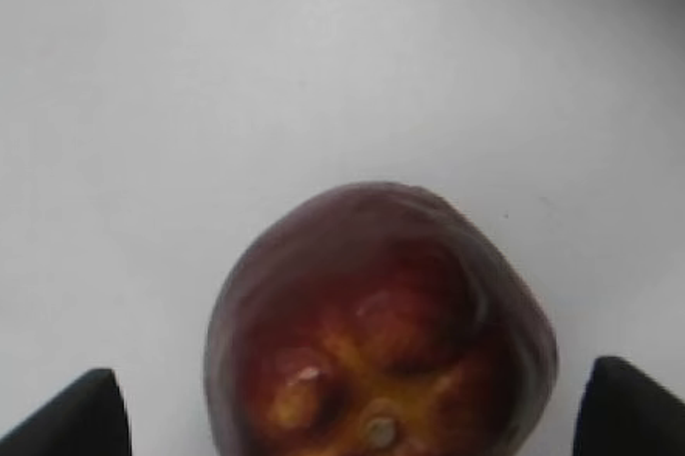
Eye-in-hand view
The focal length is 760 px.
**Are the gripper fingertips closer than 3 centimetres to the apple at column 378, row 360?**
yes

